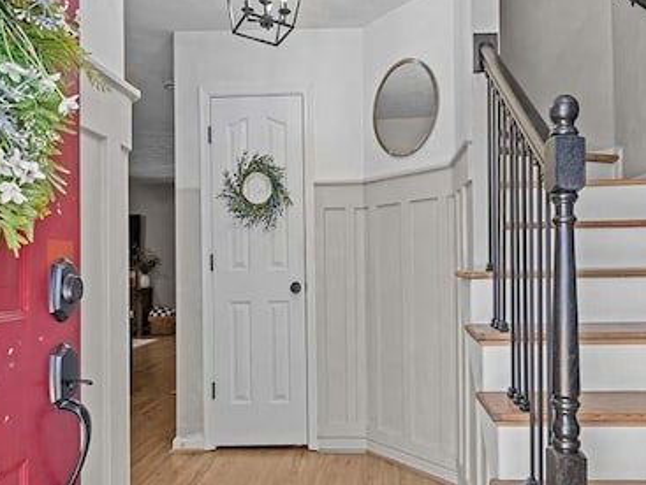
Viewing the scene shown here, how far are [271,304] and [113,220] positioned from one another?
81.4 inches

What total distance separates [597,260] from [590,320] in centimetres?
33

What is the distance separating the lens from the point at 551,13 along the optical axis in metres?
3.67

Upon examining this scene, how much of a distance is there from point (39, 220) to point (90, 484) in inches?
27.9

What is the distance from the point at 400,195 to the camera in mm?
3304

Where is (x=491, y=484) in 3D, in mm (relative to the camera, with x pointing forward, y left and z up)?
(1546, -462, -662)

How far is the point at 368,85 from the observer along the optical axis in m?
3.54

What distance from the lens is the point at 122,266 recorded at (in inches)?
65.0

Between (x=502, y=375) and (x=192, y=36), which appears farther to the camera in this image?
(x=192, y=36)

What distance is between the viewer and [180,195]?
12.2 feet

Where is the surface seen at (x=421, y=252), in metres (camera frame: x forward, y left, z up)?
(3.16, -0.54, -0.06)

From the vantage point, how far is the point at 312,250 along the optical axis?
11.8 feet

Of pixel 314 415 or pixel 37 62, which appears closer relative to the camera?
pixel 37 62

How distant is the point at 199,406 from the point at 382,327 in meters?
1.22

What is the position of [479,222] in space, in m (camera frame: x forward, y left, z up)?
(2.40, -0.65, 0.08)

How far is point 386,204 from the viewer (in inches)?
134

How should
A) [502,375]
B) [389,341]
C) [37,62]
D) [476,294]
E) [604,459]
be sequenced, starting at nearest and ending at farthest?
[37,62], [604,459], [502,375], [476,294], [389,341]

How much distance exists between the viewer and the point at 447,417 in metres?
2.92

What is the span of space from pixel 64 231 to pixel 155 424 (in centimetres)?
340

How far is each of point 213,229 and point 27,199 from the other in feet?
9.15

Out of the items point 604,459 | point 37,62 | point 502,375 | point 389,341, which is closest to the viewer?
point 37,62

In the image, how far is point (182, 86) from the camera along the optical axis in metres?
3.76

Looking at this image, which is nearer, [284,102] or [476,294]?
[476,294]
